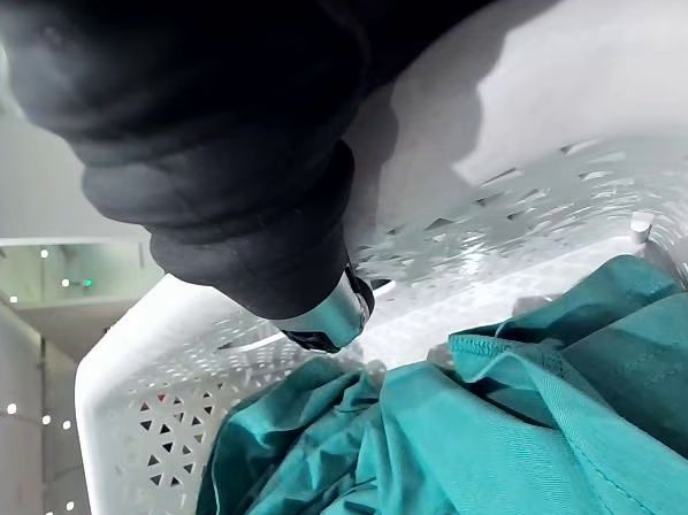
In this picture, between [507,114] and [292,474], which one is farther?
[292,474]

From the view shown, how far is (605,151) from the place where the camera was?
3.34 inches

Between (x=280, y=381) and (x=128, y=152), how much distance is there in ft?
0.75

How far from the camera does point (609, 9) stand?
58 mm

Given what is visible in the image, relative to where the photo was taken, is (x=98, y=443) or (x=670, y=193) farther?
(x=98, y=443)

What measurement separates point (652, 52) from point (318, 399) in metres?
0.21

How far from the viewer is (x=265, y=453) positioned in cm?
20.8

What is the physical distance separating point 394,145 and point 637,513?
0.11 metres

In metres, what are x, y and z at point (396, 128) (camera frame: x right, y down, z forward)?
(0.011, -0.026, 0.072)

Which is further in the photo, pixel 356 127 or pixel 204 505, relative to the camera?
pixel 204 505

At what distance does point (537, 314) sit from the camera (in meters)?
0.16

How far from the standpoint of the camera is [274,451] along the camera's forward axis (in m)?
0.21

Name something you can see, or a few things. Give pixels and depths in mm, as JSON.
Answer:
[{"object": "teal garment", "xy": [498, 432], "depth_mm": 118}]

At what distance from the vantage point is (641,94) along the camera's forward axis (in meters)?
0.07

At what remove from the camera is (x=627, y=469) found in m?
0.09

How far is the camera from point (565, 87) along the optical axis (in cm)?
6.8

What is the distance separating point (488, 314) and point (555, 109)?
150 mm

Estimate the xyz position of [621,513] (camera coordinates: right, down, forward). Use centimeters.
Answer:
(7.1, 6.6, 8.5)
